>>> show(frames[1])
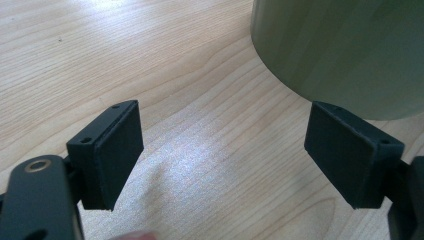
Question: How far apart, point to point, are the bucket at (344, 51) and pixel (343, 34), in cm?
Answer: ~1.0 cm

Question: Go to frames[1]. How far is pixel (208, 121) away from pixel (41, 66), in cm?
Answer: ~12.9 cm

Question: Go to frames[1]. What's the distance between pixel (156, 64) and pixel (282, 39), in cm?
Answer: ~9.1 cm

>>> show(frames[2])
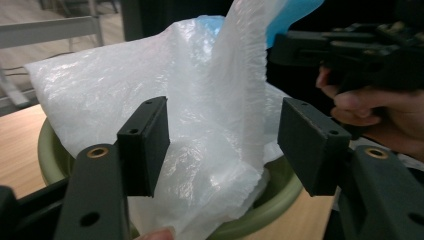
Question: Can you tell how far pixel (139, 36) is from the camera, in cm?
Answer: ~186.9 cm

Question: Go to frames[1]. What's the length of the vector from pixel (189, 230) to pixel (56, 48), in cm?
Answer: ~16.5 cm

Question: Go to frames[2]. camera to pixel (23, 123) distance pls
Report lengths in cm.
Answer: ~42.9 cm

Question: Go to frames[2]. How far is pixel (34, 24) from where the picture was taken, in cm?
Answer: ~149.7 cm

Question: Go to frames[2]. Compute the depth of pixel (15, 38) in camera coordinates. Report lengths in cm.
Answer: ~144.8 cm

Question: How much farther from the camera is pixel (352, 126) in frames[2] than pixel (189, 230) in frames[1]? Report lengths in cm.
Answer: 11.4 cm

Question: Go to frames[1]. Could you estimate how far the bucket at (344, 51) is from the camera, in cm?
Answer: ~11.3 cm

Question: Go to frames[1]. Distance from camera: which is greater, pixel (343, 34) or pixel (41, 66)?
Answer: pixel (41, 66)

